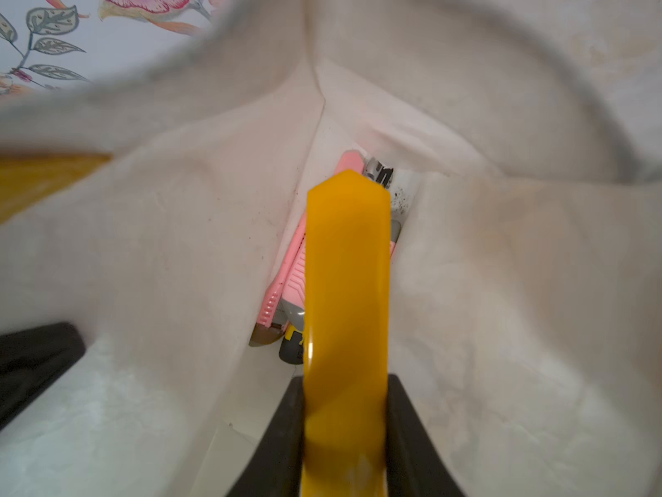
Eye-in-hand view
> What is the distance between the camera and the single art knife at [346, 280], in cm?
8.0
> How far back from the lens is point [383, 421], in cm?
7.8
> How far does point [99, 30] lie from the point of view of this shot, in cm?
37.9
